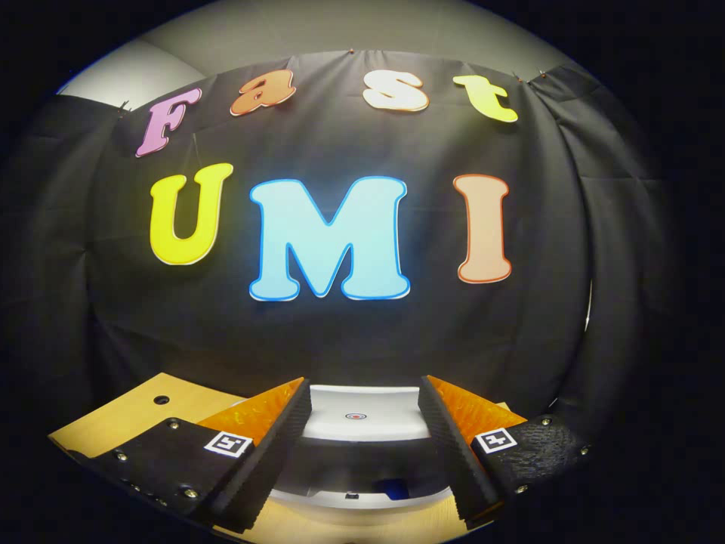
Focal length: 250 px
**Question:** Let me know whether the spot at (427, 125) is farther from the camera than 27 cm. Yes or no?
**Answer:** Yes

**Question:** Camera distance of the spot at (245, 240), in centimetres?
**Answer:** I'd say 48.9 cm.

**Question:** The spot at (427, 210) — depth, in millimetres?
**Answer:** About 487 mm from the camera.

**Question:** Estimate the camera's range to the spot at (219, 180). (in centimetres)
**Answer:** About 47.9 cm.

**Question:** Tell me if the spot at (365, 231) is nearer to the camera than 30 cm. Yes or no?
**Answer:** No

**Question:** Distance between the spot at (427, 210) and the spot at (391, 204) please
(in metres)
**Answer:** About 0.079 m apart.

